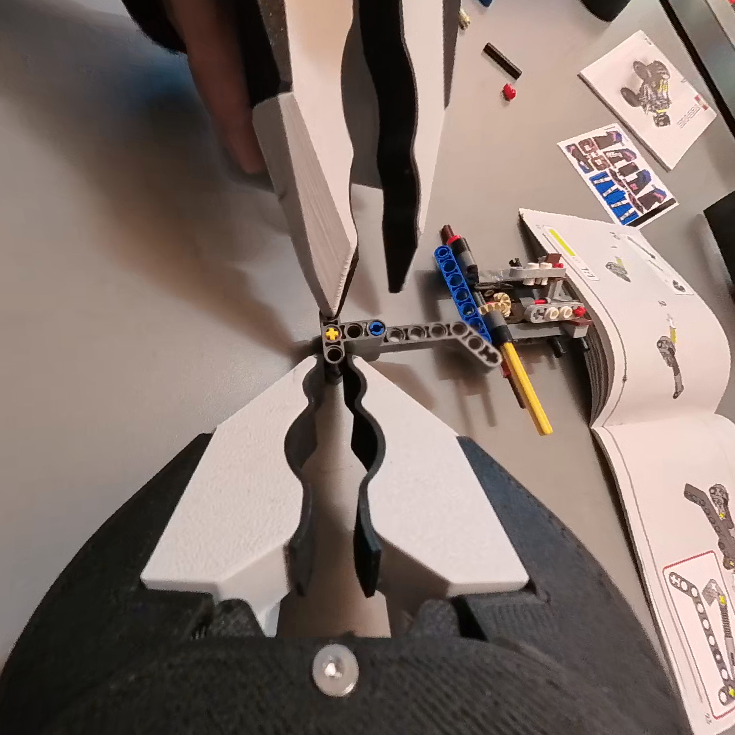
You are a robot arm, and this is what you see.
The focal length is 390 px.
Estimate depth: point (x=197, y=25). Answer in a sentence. Seen from the camera, point (x=197, y=25) lies at a depth of 117mm.
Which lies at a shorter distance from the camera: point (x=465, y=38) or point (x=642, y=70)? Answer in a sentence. Comparing how far point (x=465, y=38) and point (x=642, y=70) are from the camera, the nearer is point (x=465, y=38).
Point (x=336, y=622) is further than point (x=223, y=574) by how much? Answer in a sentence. Point (x=336, y=622) is farther from the camera than point (x=223, y=574) by 68mm.
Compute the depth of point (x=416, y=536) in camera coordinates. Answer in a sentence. The depth of point (x=416, y=536) is 69mm.
